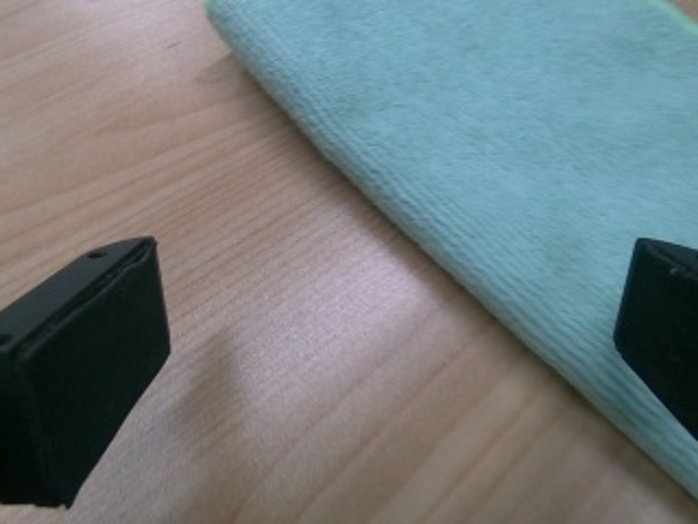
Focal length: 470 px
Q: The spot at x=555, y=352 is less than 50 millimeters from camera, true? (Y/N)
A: N
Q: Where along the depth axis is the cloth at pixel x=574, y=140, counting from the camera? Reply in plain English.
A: From the look of it, the cloth at pixel x=574, y=140 is 129 millimeters from the camera.
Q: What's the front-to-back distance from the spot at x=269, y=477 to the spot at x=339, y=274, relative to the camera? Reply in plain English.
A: The front-to-back separation from the spot at x=269, y=477 back to the spot at x=339, y=274 is 20 millimeters.
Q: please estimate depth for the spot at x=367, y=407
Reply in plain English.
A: The depth of the spot at x=367, y=407 is 112 millimeters.
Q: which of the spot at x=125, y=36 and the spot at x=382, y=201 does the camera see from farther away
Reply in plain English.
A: Of the spot at x=125, y=36 and the spot at x=382, y=201, the one with the larger depth is the spot at x=125, y=36.
